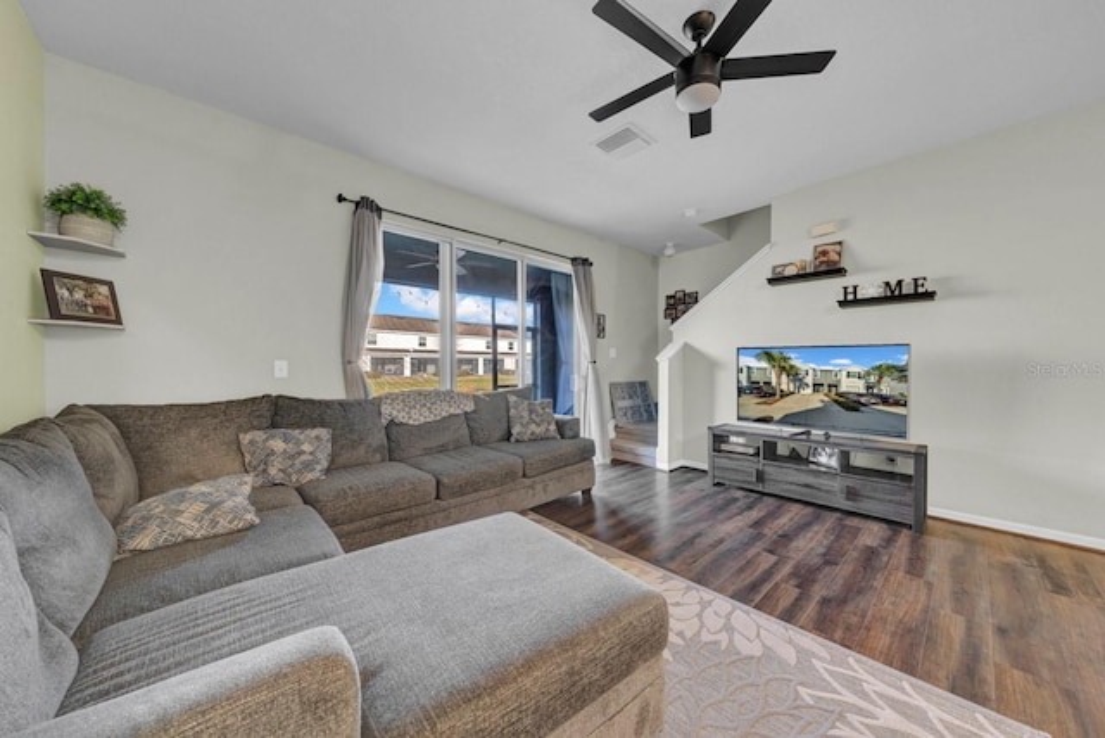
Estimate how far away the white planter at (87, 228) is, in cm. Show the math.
Edge pixels: (58, 221), (116, 236)
True size ≈ 29.9 cm
Size in pixels = √((116 − 58)² + (236 − 221)²) = 60 px
Focal length ≈ 410 px
Depth = focal length × true size ÷ size in pixels = 410 × 29.9 ÷ 60 = 204.3 cm
